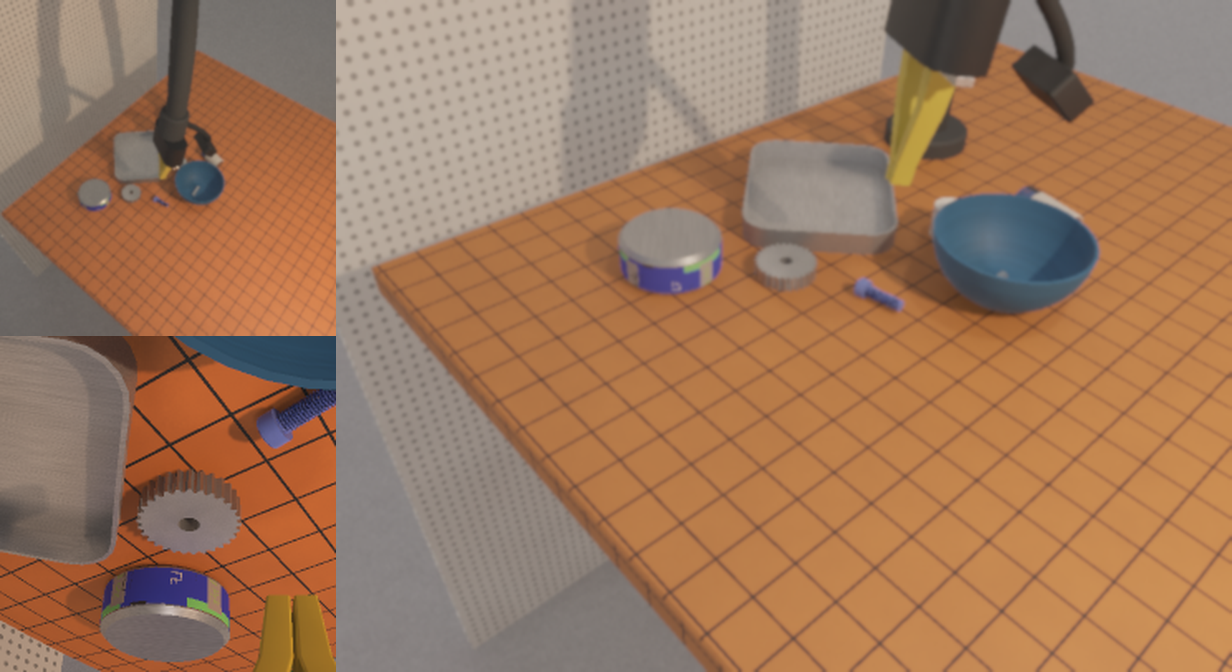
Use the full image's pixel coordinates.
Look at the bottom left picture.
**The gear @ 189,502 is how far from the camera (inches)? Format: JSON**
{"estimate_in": 8.6}

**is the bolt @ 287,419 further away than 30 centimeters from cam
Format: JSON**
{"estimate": false}

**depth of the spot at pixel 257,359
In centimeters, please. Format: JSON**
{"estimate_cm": 11.5}

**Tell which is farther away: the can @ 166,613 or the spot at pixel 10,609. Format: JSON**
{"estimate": "spot at pixel 10,609"}

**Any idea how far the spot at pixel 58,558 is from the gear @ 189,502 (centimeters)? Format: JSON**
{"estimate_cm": 8.5}

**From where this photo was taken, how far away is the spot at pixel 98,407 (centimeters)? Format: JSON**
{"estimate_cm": 19.3}

